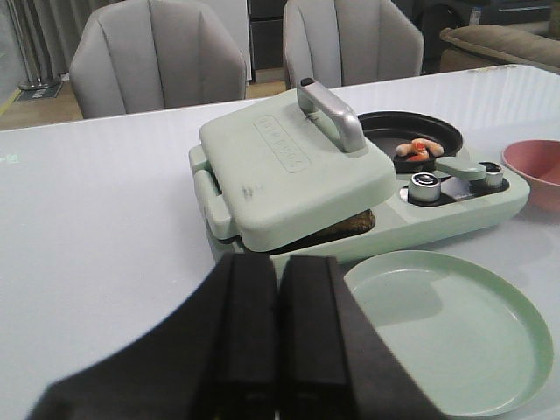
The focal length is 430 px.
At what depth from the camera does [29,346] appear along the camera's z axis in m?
0.398

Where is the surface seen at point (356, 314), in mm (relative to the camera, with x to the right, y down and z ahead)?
(15, 25, 88)

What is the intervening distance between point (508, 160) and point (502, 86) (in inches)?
19.41

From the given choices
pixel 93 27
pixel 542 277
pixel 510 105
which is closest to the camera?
pixel 542 277

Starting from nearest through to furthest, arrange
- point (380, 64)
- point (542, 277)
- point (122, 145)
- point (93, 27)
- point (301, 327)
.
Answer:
1. point (301, 327)
2. point (542, 277)
3. point (122, 145)
4. point (93, 27)
5. point (380, 64)

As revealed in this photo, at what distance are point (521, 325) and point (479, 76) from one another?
2.629 ft

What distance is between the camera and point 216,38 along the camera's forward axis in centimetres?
126.4

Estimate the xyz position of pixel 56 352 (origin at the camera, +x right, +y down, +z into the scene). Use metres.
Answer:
(-0.204, 0.147, 0.393)

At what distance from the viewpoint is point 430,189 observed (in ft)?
1.526

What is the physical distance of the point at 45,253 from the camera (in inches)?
20.30

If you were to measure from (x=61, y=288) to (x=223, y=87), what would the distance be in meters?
0.932

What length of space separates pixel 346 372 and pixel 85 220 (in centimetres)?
57.0

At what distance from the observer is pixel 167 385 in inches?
2.49

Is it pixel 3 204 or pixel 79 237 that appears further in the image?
pixel 3 204

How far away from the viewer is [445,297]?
0.424 metres

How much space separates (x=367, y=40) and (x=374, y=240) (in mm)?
1152

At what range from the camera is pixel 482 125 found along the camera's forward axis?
31.14 inches

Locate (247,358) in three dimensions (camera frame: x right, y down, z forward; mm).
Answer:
(-6, 29, 75)

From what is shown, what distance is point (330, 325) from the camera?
83 mm

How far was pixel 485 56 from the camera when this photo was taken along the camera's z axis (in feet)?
5.573

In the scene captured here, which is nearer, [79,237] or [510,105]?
[79,237]

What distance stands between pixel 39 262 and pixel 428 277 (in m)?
0.436

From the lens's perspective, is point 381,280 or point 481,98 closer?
point 381,280
